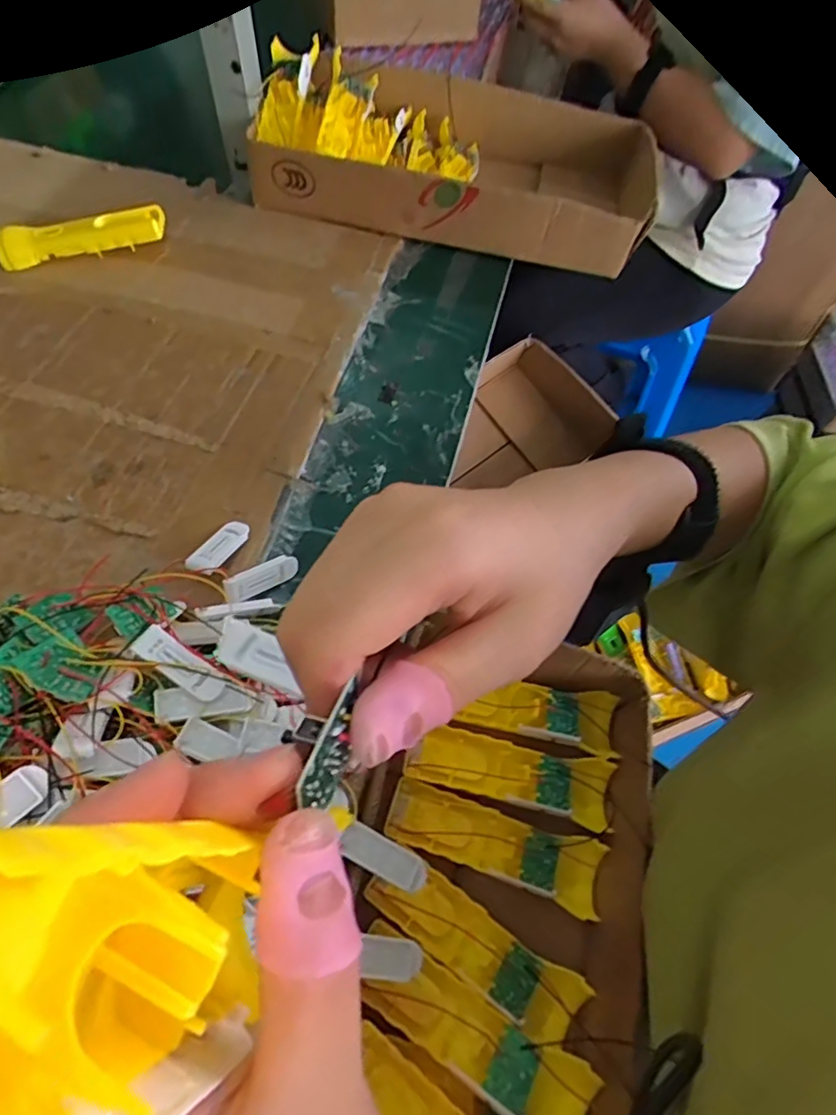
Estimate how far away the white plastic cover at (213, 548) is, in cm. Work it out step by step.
Edges: (191, 571), (245, 523)
Real size ≈ 5.3 cm
Size in the image = sqrt((245 - 191)^2 + (571 - 523)^2) = 72 px
Focal length ≈ 590 px
Depth = focal length * real size / size in the image = 590 * 5.3 / 72 = 43.4 cm
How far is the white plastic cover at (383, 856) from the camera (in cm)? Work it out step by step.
Edges: (341, 835), (425, 882)
Real size ≈ 5.8 cm
Size in the image = sqrt((425 - 341)^2 + (882 - 835)^2) = 96 px
Depth = focal length * real size / size in the image = 590 * 5.8 / 96 = 35.6 cm
